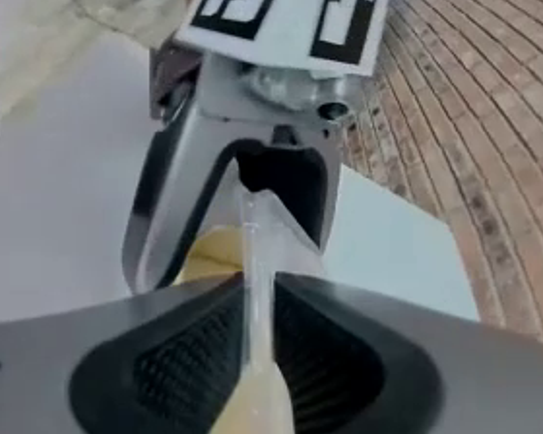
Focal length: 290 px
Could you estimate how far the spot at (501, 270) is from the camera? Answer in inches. 20.1
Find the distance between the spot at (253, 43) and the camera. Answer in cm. 9.4
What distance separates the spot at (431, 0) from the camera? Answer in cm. 88.2
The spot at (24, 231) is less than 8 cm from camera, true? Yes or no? No.
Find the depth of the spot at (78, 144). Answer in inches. 6.9
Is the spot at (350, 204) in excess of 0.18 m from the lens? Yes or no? Yes.
